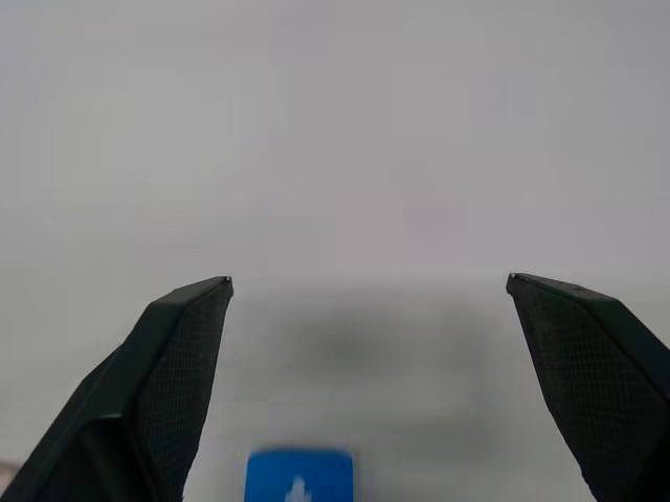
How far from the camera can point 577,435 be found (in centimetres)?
7.5

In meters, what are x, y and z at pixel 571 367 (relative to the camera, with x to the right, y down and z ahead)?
(0.045, 0.022, 0.077)

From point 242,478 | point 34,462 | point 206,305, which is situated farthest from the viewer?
point 242,478

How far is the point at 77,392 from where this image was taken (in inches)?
2.37

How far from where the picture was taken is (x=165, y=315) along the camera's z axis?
0.07m

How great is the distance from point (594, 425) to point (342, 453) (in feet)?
0.23

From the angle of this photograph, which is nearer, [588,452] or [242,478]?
[588,452]

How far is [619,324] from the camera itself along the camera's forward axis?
2.69 inches

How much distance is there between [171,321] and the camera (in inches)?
2.75

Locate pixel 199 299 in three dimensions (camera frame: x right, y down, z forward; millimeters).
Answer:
(-25, 9, 80)

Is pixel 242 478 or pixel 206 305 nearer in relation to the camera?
pixel 206 305

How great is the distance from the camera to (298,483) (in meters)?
0.12

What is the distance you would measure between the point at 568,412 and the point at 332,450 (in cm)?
6.6

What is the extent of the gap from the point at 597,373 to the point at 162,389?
7.1cm

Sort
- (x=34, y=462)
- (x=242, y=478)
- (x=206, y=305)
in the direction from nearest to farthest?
(x=34, y=462), (x=206, y=305), (x=242, y=478)

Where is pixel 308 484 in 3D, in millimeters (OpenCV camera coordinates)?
(-6, 65, 115)

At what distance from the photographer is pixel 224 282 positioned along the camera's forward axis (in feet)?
0.32

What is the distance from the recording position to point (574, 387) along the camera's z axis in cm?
7.6

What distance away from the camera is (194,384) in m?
0.07

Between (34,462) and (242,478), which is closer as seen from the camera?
(34,462)

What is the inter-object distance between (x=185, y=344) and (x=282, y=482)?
0.216 ft

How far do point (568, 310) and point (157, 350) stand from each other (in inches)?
2.88
